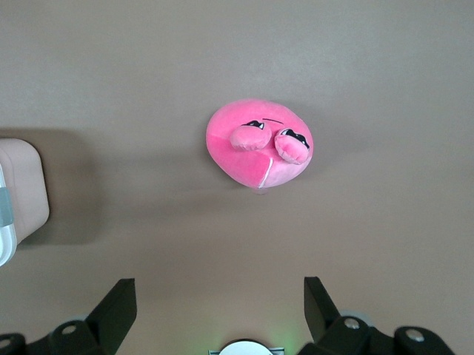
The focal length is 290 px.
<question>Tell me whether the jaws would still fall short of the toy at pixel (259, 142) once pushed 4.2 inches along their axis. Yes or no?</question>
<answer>Yes</answer>
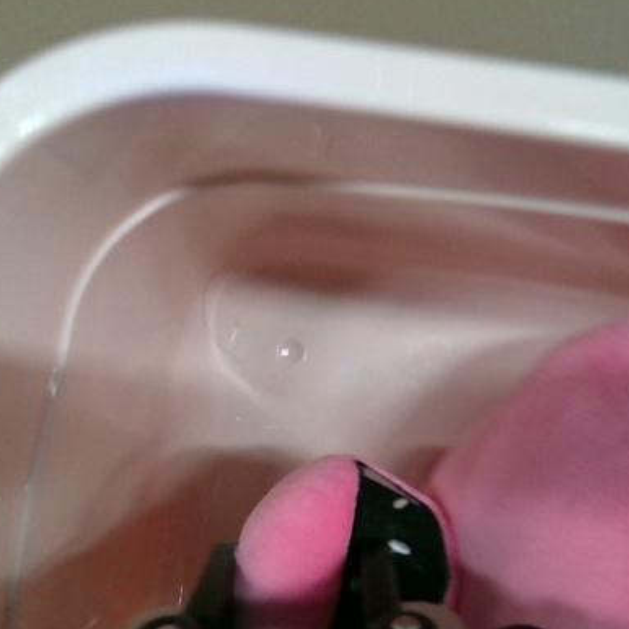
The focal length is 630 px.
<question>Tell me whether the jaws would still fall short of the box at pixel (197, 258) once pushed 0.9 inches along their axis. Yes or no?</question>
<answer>Yes</answer>
